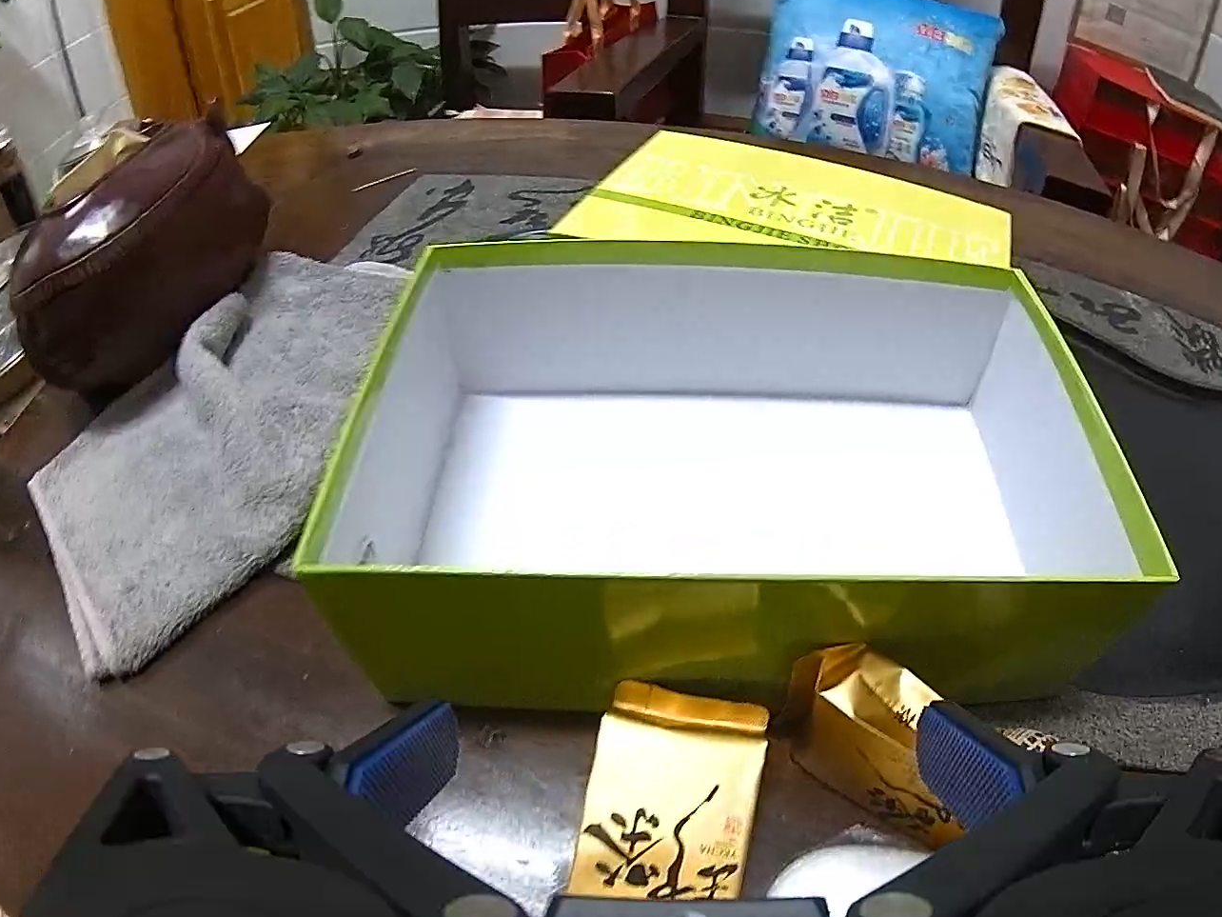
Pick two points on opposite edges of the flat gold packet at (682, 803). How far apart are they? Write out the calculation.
Physical size ≈ 5.6 cm
Endpoints: (587, 785), (755, 818)
Size in pixels = √((755 - 587)² + (818 - 785)²) = 171 px
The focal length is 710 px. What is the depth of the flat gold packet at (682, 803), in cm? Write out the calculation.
Depth = focal length · physical size / size in pixels = 710 · 5.6 / 171 = 23.3 cm
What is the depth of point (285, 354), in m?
0.382
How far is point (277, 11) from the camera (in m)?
1.787
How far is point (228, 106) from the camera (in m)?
1.829
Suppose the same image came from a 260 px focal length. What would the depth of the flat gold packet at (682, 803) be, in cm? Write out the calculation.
Depth = focal length · physical size / size in pixels = 260 · 5.6 / 171 = 8.5 cm
